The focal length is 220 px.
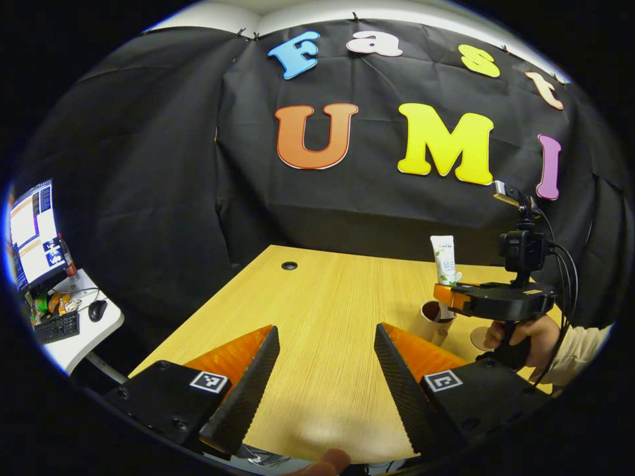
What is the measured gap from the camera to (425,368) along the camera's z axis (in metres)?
0.079

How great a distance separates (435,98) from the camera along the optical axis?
0.459 meters

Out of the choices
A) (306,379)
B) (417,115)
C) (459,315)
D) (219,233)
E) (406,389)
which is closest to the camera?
(406,389)

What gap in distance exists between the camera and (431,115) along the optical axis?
0.489 m

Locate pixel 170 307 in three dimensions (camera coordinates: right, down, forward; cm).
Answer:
(-54.0, 27.7, 59.3)

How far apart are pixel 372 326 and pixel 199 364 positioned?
0.373 m

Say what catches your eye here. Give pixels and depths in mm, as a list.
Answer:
- cup (434, 320): 317 mm

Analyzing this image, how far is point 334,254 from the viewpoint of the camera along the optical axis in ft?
2.336

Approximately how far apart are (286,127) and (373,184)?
373mm

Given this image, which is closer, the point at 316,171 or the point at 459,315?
the point at 459,315

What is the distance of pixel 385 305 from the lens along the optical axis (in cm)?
45.7

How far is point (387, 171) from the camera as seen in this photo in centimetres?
60.3

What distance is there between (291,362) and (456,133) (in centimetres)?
79.7

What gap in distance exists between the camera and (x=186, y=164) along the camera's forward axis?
1.816ft

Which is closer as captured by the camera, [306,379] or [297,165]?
[306,379]

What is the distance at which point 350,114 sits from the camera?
0.580 meters

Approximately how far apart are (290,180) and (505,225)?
2.561 feet

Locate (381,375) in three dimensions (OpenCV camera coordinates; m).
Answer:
(0.099, 0.250, 0.260)
